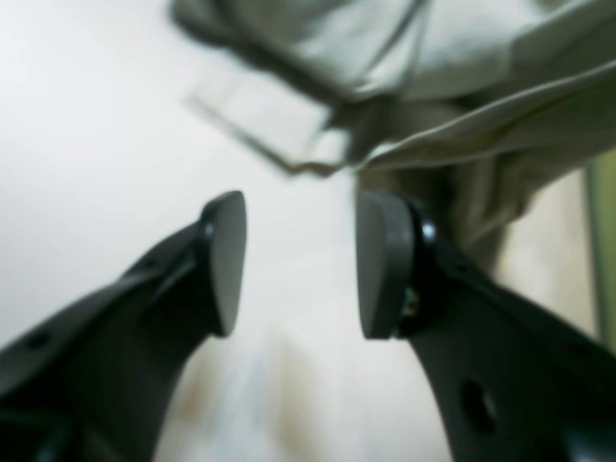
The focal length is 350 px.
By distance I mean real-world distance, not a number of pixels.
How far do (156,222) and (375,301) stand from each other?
0.383ft

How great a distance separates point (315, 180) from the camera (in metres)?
0.22

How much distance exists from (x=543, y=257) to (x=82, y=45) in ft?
1.44

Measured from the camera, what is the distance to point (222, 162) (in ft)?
0.61

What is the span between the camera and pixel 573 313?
410 mm

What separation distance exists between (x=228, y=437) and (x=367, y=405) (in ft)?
0.29

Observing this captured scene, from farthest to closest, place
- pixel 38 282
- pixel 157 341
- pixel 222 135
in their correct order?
pixel 222 135 → pixel 38 282 → pixel 157 341

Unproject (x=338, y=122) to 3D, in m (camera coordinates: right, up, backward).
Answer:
(0.020, 0.072, -0.234)

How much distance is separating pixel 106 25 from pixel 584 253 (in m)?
0.55

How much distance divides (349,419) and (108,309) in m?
0.19

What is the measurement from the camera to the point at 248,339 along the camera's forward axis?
0.18m

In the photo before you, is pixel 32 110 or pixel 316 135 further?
pixel 316 135

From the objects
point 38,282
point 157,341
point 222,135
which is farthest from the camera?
point 222,135

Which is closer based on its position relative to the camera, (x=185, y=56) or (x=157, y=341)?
(x=157, y=341)

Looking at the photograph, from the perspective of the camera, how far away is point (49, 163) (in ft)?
0.47

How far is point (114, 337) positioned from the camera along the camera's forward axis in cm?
6.1

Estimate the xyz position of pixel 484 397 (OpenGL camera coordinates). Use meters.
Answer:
(0.034, -0.032, -0.067)

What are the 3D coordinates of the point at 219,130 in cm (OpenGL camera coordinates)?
(-4.8, 5.4, -18.7)

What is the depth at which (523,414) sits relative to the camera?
2.26 inches

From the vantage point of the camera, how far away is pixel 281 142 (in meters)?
0.21

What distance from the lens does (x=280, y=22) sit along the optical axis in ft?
0.68

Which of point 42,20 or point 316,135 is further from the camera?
point 316,135

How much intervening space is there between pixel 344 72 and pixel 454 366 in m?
0.20
